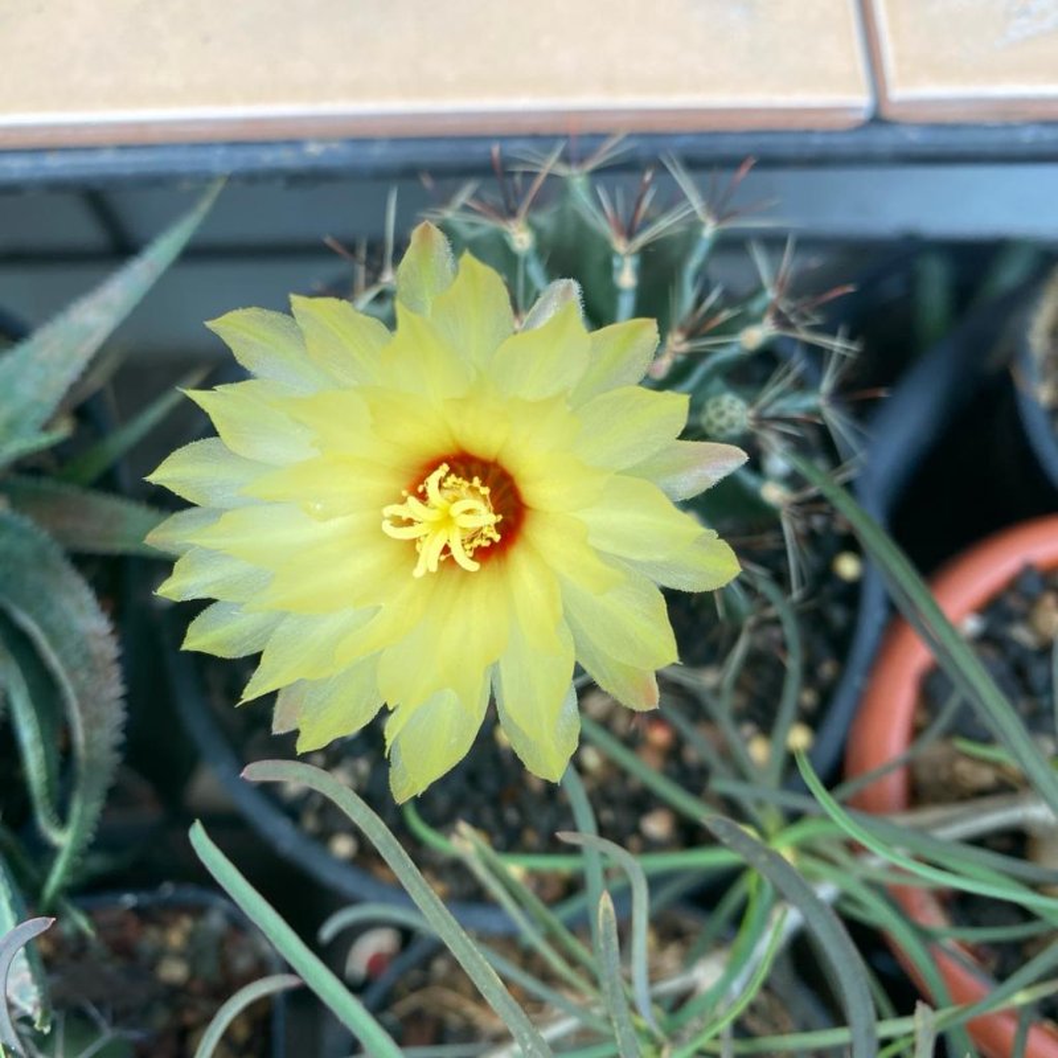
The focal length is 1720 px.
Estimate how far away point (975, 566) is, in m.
0.333
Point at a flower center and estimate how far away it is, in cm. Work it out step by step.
Position in the image: (445, 520)
Opposite edges: (382, 529), (501, 515)
Span in the image = sqrt((501 - 382)^2 + (529 - 515)^2) = 120 px
Real span: about 1.6 cm
Distance = focal length * real span / span in the image = 1720 * 1.6 / 120 = 22.9 cm
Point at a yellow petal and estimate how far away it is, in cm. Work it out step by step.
Position in the image: (538, 702)
Opposite edges: (517, 630), (550, 780)
Span in the image = sqrt((550 - 517)^2 + (780 - 630)^2) = 154 px
Real span: about 2.0 cm
Distance = focal length * real span / span in the image = 1720 * 2.0 / 154 = 22.3 cm
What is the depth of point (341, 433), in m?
0.211
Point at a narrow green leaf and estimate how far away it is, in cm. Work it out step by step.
Position in the image: (636, 915)
Opposite edges: (603, 837), (655, 1026)
Span in the image = sqrt((655 - 603)^2 + (1026 - 837)^2) = 196 px
Real span: about 2.8 cm
Distance = focal length * real span / span in the image = 1720 * 2.8 / 196 = 24.6 cm
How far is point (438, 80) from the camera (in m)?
0.302
